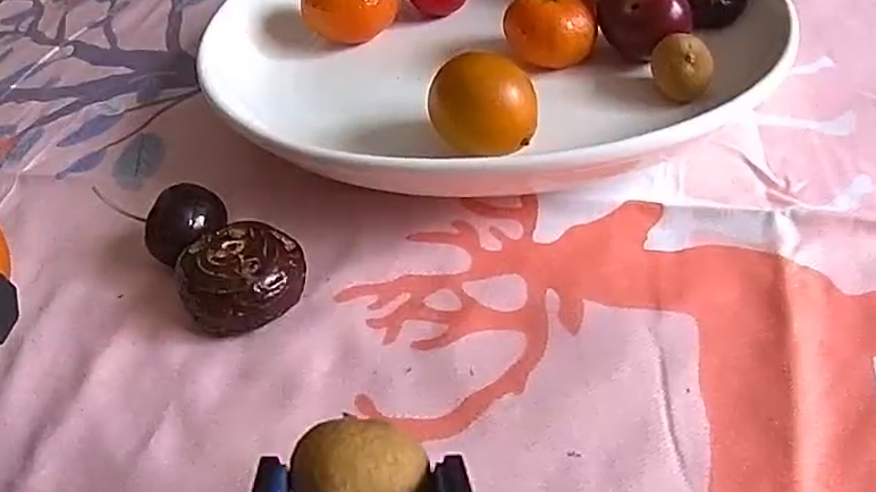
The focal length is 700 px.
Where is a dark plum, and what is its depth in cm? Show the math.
Location: (185, 222)
Endpoints: (146, 247), (212, 192)
Size in pixels = √((212 − 146)² + (247 − 192)²) = 86 px
True size ≈ 3.0 cm
Depth = focal length × true size ÷ size in pixels = 700 × 3.0 ÷ 86 = 24.4 cm
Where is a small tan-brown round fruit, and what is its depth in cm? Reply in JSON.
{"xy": [361, 481], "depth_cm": 11.3}
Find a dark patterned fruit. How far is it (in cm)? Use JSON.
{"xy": [242, 279], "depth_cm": 20.6}
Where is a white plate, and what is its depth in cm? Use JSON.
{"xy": [308, 118], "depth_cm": 27.5}
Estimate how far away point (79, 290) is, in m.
0.249
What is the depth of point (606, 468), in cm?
16.2
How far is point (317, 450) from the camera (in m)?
0.117
